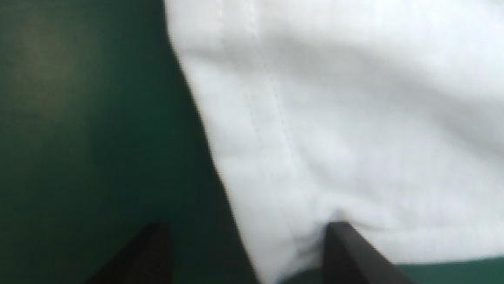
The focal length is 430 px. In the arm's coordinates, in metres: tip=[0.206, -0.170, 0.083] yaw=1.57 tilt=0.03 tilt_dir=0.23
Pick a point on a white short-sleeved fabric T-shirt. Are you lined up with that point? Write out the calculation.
White short-sleeved fabric T-shirt: pixel (358, 80)
Spot straight below the gripper: (252, 249)
Gap right in the picture ≈ 0.027 m
Gap up in the picture ≈ 0.048 m
Picture right, in the arm's axes = (cos(yaw), sin(yaw)) = (cos(1.57), sin(1.57)) = (0.001, 1.000)
Picture up, in the arm's axes = (-sin(yaw), cos(yaw)) = (-1.000, 0.001)
Move = gap right × picture right + gap up × picture up = 0.027 × (0.001, 1.000) + 0.048 × (-1.000, 0.001) = (-0.048, 0.027) m
Goal = tip + move = (0.206, -0.170) + (-0.048, 0.027) = (0.158, -0.143) m
Distance to move = √((-0.048)² + 0.027²) = 0.055 m
Lined up (within 0.02 m)? 0.055 ≥ 0.02, so no
